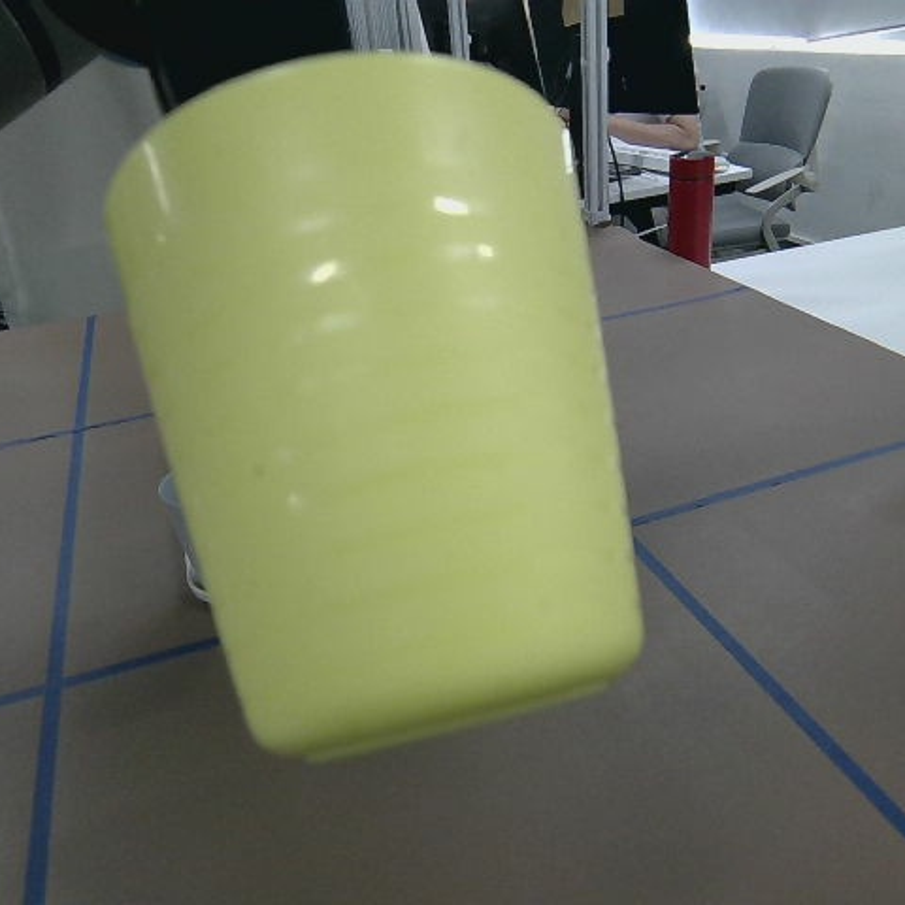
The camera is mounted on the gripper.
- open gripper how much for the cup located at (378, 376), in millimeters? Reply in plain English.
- The cup located at (378, 376): about 78 mm.
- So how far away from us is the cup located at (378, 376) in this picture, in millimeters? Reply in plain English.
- The depth is 130 mm.
